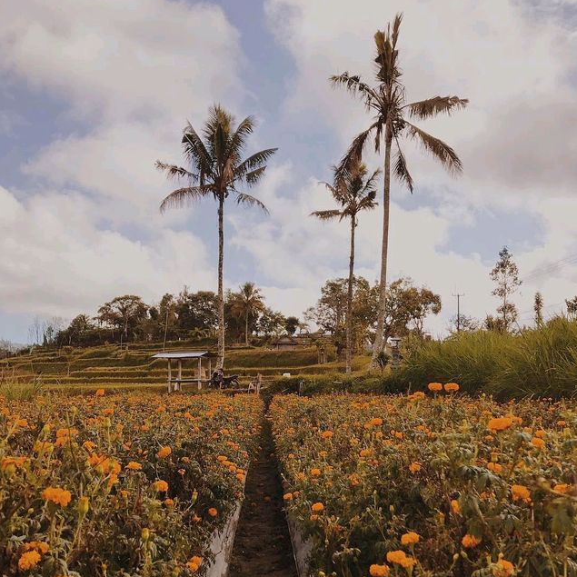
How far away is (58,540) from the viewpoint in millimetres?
1852

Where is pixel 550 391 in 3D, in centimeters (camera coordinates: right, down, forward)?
(384, 151, 706)

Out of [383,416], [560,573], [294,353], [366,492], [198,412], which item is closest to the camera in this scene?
[560,573]

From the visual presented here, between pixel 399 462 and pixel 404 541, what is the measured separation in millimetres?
1127

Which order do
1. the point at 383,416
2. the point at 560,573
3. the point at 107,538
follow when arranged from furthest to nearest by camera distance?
the point at 383,416 → the point at 107,538 → the point at 560,573

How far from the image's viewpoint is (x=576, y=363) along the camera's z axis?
22.0 ft

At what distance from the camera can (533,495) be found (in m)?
1.84

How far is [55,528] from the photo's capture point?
199 centimetres

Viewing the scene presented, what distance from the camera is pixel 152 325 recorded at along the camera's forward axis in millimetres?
76588

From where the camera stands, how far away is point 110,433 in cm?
298

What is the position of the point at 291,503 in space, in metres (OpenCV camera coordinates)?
(0.02, 1.58, 3.53)

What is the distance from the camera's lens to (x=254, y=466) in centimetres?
789

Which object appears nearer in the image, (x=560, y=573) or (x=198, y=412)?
(x=560, y=573)

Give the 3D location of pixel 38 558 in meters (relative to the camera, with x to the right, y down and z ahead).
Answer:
(-0.86, 0.92, 1.65)

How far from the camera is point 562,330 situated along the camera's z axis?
26.2ft

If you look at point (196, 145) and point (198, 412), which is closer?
point (198, 412)

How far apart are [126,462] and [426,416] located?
2.93 metres

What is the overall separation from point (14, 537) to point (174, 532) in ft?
3.16

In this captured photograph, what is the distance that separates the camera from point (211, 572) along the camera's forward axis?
3178 mm

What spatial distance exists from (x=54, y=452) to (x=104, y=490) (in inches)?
25.2

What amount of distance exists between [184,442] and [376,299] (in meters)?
44.8

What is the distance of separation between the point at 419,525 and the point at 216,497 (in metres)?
1.89
